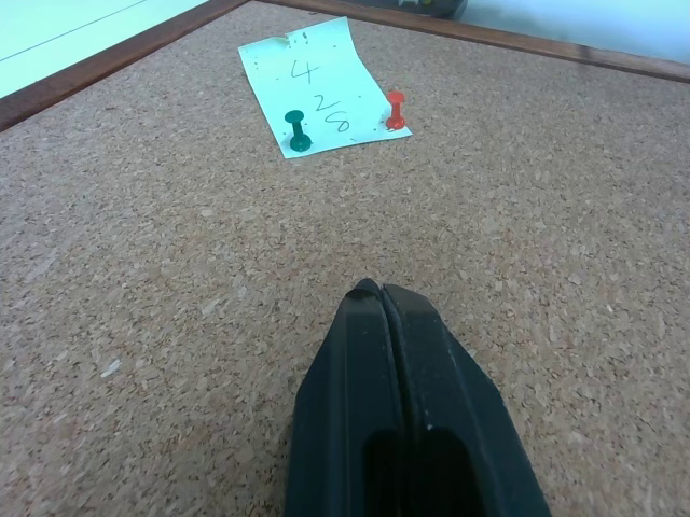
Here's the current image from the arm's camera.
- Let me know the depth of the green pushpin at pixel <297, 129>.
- It's about 5.9 inches away.
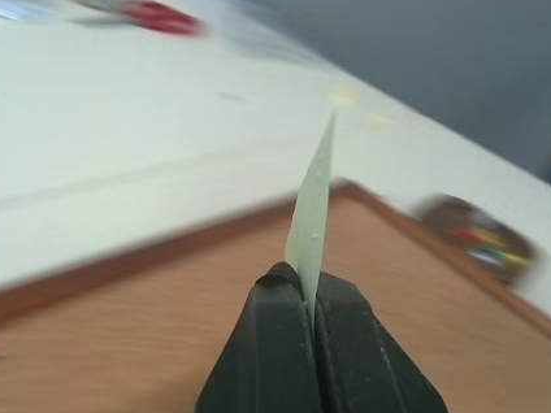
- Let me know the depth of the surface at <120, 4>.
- It's about 24.7 inches away.
